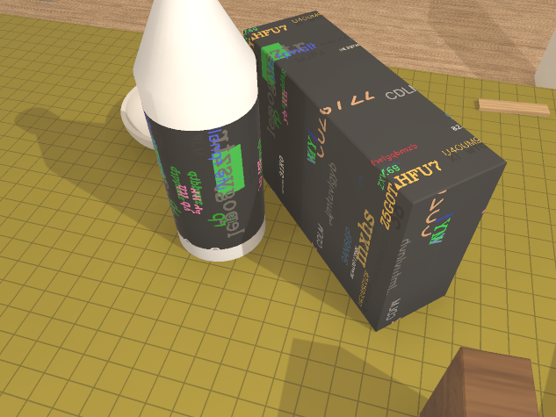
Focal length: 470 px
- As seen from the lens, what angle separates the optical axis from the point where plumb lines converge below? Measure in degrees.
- 42 deg
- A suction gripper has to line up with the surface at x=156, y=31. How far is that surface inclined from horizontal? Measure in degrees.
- 62 deg
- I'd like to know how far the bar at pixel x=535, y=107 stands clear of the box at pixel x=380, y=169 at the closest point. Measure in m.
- 0.17 meters
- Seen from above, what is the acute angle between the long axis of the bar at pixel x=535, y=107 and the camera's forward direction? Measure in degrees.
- 79 deg
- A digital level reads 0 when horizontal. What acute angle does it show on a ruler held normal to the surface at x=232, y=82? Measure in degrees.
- 27 deg
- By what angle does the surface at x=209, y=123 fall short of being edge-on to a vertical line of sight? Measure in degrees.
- 0 deg
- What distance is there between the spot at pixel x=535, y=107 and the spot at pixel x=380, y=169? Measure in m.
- 0.32 meters
